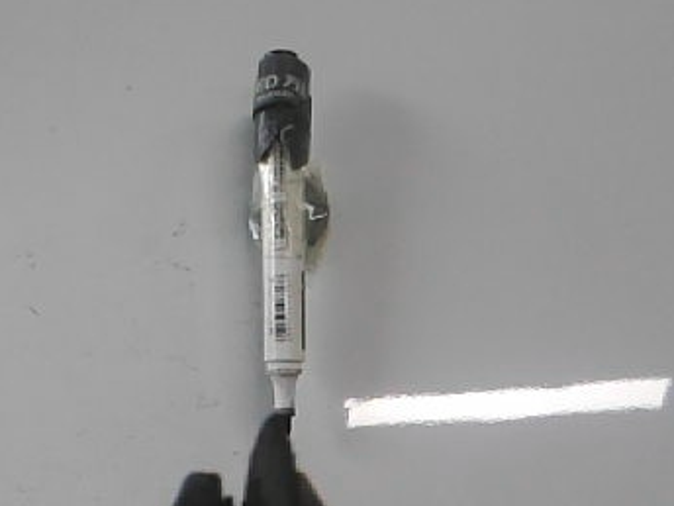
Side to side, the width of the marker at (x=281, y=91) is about 2 centimeters.
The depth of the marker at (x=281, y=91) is 34 centimeters.
